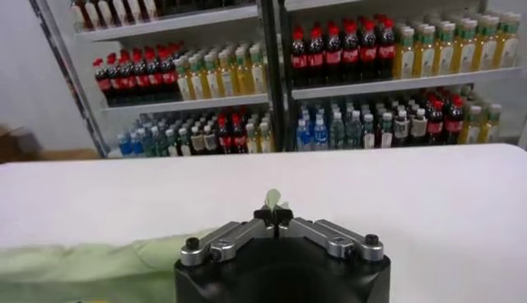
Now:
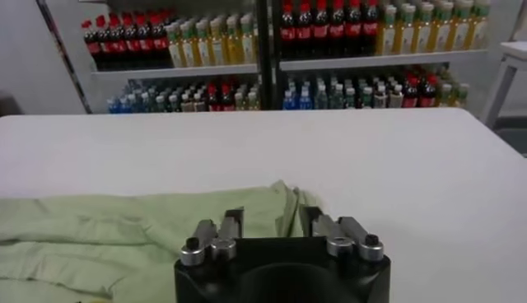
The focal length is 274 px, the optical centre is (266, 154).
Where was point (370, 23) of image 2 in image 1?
[387, 46]
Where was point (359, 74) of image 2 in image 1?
[376, 98]
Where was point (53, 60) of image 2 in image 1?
[69, 96]
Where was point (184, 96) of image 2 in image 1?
[193, 129]
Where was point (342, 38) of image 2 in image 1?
[356, 63]
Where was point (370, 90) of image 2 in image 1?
[390, 115]
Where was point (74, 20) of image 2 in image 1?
[86, 60]
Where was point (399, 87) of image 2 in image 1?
[422, 111]
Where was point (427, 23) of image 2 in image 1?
[449, 43]
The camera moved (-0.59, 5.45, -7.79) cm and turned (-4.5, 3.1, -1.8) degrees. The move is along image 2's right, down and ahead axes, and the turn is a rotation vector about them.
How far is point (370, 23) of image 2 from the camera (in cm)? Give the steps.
Match in image 1: (387, 46)
Lens distortion: small
With the camera's turn undone = (387, 46) rotated by (4.5, -3.1, 1.8) degrees = (377, 27)
Shift in x = 377 - 370 = 7 px, too small to triangulate
Depth ≈ 115.8 cm
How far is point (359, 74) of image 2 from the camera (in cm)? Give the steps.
Match in image 1: (376, 98)
Lens distortion: small
With the camera's turn undone = (376, 98) rotated by (4.5, -3.1, 1.8) degrees = (363, 80)
Shift in y = 80 - 74 = 6 px, too small to triangulate
Depth ≈ 145.7 cm
